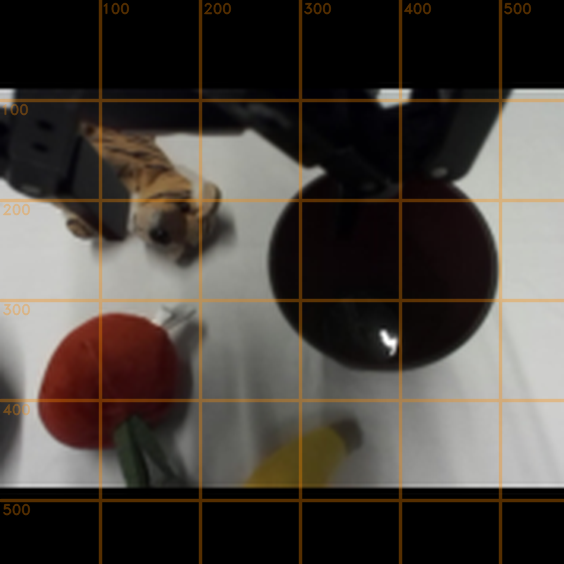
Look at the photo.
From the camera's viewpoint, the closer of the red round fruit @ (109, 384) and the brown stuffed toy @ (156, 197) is the red round fruit.
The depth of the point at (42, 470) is 0.26 m.
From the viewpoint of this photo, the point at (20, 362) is 0.29 m away.
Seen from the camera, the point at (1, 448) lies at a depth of 0.27 m.
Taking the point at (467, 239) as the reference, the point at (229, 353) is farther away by 0.11 m.
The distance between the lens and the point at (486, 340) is 0.26 m.
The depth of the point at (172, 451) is 0.26 m.
